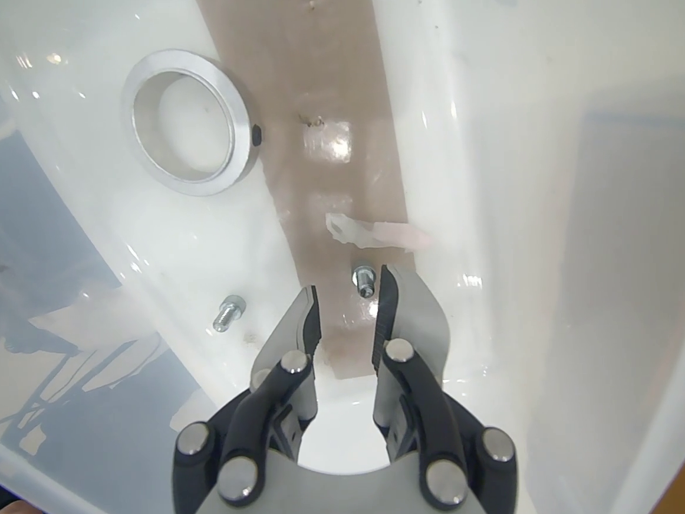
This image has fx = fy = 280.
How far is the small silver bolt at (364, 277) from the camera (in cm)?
14.8
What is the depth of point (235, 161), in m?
0.109
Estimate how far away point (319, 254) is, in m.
0.142
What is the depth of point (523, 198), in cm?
12.6
